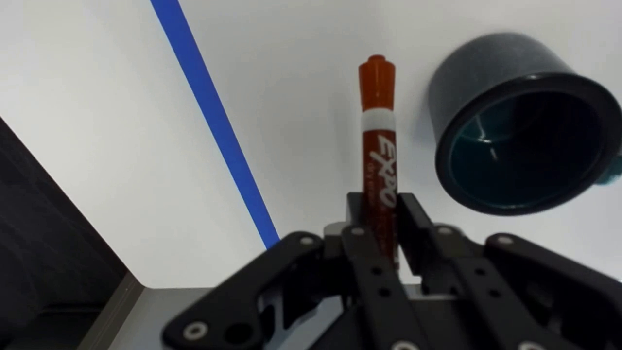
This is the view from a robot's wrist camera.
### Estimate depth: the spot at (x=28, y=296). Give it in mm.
2105 mm

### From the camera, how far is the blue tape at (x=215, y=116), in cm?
34.3 cm

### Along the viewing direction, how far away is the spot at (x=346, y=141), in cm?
33.7 cm

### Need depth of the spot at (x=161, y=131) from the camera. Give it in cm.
36.3 cm

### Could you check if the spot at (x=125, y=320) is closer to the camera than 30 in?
no

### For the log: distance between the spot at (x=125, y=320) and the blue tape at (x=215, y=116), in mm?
1333 mm

